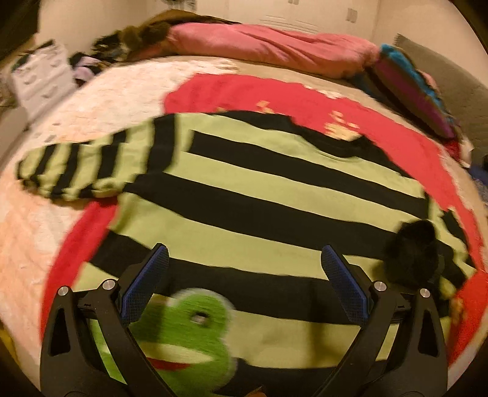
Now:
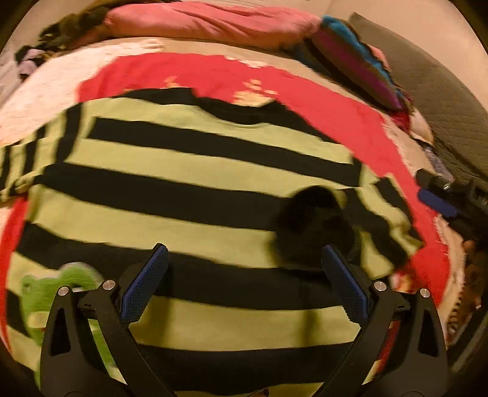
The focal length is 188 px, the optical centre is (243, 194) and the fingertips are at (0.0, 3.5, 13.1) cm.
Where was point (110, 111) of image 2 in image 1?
[209, 127]
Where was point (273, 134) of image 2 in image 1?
[366, 169]
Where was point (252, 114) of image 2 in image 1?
[347, 148]
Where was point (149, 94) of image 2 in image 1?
[248, 117]
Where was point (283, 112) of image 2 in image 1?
[371, 148]
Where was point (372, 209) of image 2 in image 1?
[441, 239]
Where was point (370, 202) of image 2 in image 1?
[439, 232]
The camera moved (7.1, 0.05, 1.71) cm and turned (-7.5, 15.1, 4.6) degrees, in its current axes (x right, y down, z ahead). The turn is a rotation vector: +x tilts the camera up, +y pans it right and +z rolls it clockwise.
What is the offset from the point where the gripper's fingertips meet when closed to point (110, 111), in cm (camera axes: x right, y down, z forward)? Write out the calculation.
In image 1: (209, 127)
Lens distortion: too large to triangulate
Estimated depth: about 19.6 cm
Right of the camera: about -18.8 cm
Down from the camera: about -11.7 cm
From the fingertips = (right, down, depth) - fingertips = (-18.8, -11.7, 19.6) - (0.0, 3.5, 13.1) = (-18.8, -15.2, 6.5) cm
Would closing now pinch that exact spot? no
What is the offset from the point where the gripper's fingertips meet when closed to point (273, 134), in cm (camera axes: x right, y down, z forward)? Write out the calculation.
In image 1: (366, 169)
Lens distortion: too large to triangulate
Estimated depth: about 25.6 cm
Right of the camera: about 4.2 cm
Down from the camera: about -8.5 cm
From the fingertips = (right, down, depth) - fingertips = (4.2, -8.5, 25.6) - (0.0, 3.5, 13.1) = (4.2, -12.0, 12.5) cm
Would closing now pinch that exact spot? no
